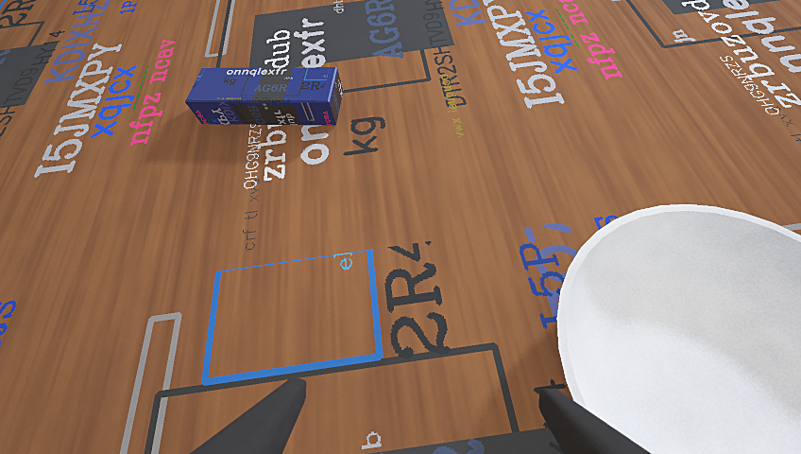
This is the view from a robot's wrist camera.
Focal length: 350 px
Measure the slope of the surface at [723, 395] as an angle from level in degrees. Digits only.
0

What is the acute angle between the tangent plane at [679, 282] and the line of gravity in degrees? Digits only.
70

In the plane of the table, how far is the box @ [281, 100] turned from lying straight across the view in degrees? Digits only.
4

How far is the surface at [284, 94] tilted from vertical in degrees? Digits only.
90

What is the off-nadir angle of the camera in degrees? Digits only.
28

